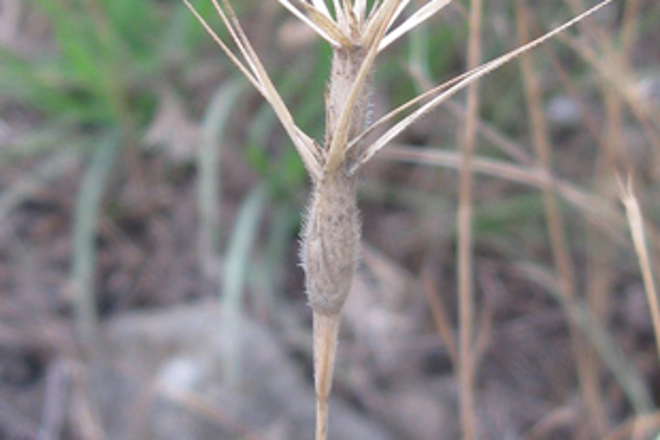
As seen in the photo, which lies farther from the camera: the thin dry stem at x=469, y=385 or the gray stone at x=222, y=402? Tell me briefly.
The gray stone lies farther out.

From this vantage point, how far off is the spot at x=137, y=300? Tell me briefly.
Looks like 274 millimetres.

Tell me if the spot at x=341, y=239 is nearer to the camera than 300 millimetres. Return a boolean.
true

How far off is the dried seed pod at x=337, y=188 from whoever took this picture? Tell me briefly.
Around 110 millimetres.

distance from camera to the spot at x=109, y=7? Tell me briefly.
Looks like 273 millimetres.

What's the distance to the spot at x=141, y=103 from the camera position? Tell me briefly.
That's 282 millimetres.

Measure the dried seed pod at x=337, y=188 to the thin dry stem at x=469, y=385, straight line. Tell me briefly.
It's about 74 millimetres.

